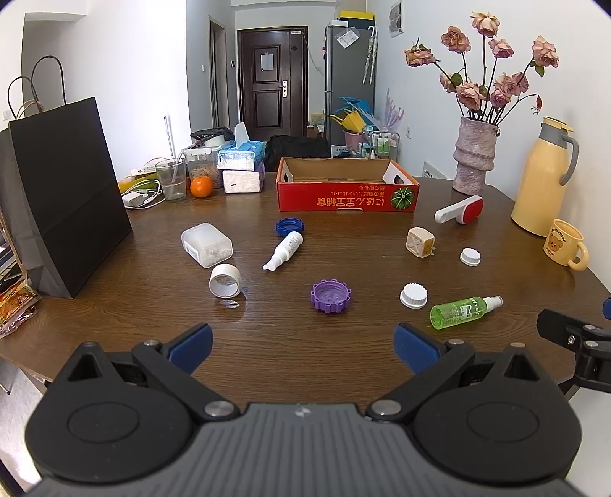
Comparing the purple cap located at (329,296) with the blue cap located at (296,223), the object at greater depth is the blue cap.
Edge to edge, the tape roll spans 5cm.
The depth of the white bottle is 48cm.
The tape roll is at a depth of 39cm.
